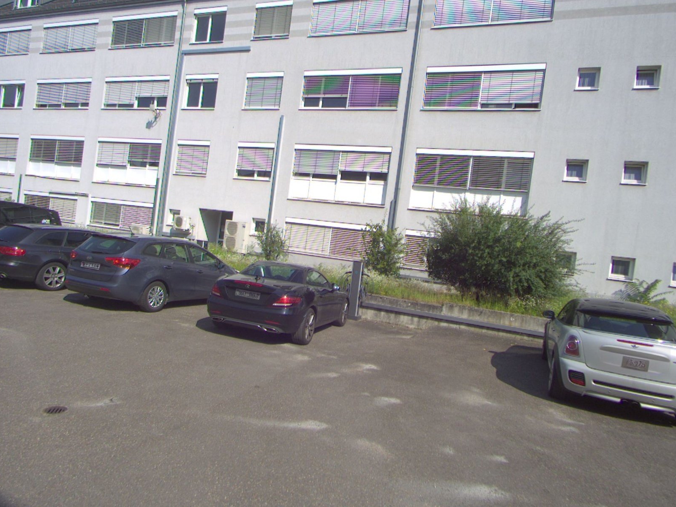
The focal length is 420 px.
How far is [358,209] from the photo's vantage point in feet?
55.7

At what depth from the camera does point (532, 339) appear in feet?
31.9

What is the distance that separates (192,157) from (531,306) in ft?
53.2

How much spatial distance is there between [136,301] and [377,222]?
34.8ft

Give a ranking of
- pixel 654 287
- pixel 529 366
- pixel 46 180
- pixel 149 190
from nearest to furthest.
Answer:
pixel 529 366 → pixel 654 287 → pixel 149 190 → pixel 46 180

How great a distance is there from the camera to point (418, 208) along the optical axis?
53.6ft

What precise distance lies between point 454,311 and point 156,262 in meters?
6.91

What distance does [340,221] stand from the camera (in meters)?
17.2

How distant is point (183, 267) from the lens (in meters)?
8.89

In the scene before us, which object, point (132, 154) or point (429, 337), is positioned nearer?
point (429, 337)

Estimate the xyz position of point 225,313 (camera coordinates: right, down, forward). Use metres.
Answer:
(-1.87, 0.96, 6.88)

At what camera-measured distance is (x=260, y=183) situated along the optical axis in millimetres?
18513

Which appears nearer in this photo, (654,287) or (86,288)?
(86,288)

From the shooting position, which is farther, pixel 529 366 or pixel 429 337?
pixel 429 337

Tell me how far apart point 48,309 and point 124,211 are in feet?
49.9

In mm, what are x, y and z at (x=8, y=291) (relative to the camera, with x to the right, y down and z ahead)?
(-7015, 781, 8715)

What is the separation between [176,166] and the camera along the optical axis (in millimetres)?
20187

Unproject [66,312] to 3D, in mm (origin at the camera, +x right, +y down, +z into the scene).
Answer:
(-4814, 1014, 7260)

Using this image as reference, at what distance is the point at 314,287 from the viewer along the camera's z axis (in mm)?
7655

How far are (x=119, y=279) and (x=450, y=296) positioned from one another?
7.65m

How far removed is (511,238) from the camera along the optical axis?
10952 millimetres

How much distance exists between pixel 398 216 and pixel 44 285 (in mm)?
11735

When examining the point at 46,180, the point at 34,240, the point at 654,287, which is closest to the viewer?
the point at 34,240
